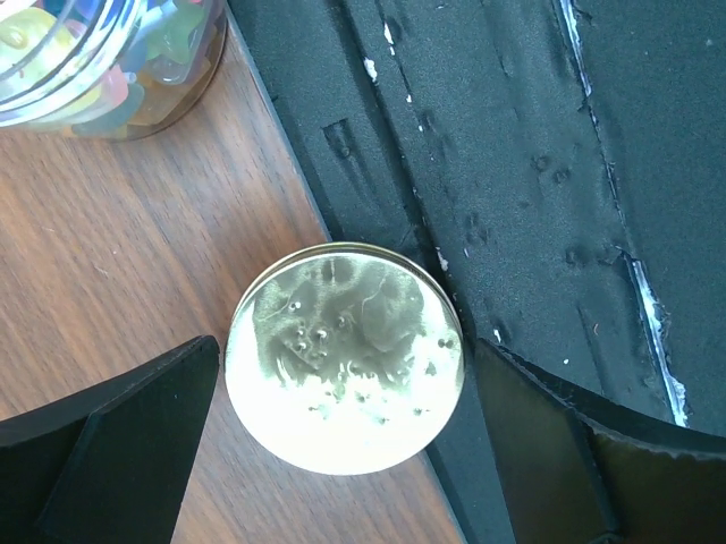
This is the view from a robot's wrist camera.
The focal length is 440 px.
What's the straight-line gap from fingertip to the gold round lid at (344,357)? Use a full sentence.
The distance from the fingertips to the gold round lid at (344,357) is 0.4 inches.

